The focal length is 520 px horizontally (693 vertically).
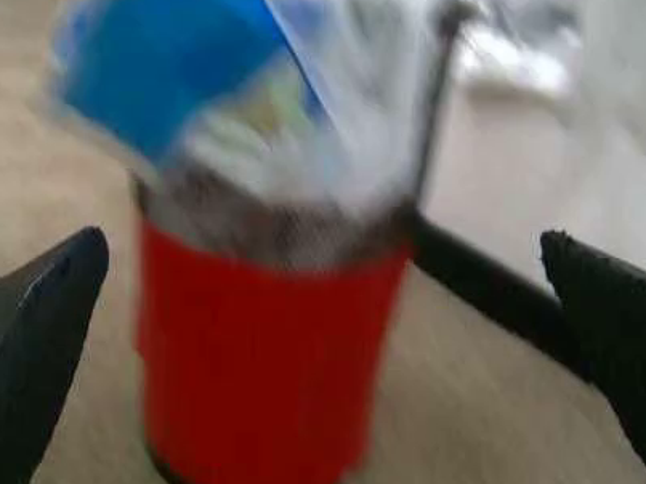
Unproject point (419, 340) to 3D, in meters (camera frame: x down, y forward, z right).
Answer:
(0.077, 0.555, 0.098)

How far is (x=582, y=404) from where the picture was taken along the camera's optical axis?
51.3 cm

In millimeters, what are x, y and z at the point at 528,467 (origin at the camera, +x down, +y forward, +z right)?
(140, 452, 169)

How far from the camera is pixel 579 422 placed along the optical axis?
0.50 meters

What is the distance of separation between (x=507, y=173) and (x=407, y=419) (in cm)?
23.1

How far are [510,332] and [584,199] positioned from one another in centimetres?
13.1

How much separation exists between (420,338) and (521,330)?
0.11 meters

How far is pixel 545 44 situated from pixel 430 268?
0.750 ft

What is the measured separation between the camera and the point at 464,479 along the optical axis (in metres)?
0.43

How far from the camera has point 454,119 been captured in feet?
1.99

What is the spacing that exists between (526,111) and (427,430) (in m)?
0.26

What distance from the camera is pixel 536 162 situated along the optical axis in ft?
1.79

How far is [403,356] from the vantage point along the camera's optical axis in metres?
0.53

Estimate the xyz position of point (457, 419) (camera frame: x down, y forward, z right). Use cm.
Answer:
(11.8, 47.9, 11.8)

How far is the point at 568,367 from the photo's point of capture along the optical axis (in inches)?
21.55

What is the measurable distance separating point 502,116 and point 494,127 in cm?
1.2

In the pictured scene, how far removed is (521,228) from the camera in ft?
1.87

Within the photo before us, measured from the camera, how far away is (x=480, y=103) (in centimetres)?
57.9
